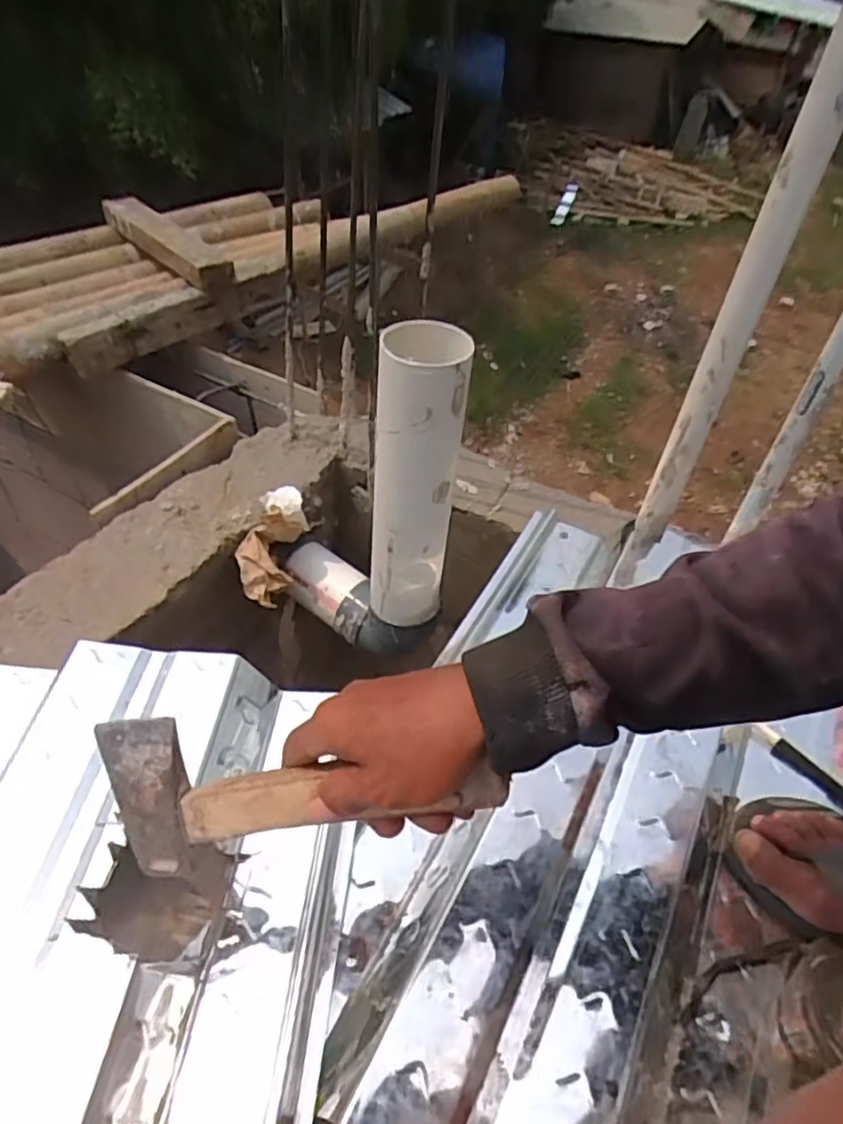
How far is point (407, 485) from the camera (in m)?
0.612
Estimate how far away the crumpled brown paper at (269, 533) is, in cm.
77.4
